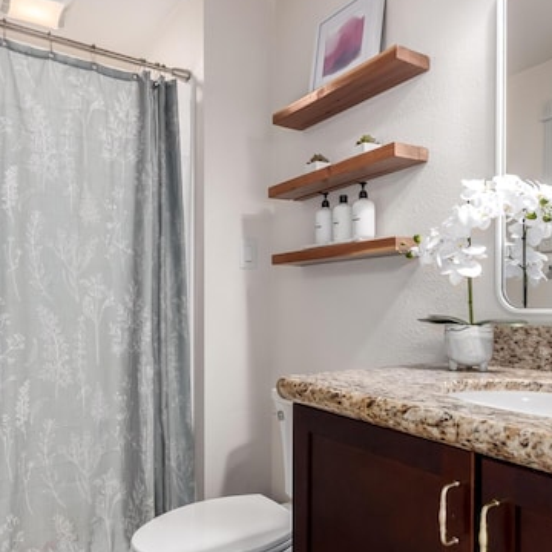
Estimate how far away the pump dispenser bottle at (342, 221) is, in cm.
171.0
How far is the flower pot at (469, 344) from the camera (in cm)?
118.6
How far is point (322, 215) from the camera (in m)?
1.771
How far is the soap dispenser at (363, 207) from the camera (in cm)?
163.2
